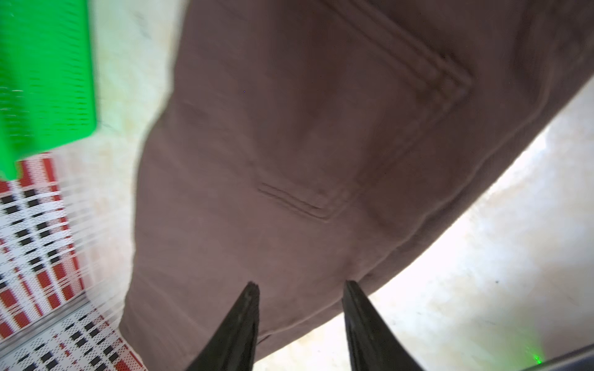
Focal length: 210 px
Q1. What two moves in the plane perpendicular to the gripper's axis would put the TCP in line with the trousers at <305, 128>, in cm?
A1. right by 0.4 cm and up by 5.7 cm

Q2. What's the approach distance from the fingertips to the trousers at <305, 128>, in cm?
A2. roughly 7.4 cm

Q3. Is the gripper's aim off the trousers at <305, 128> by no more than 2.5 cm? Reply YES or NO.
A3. NO

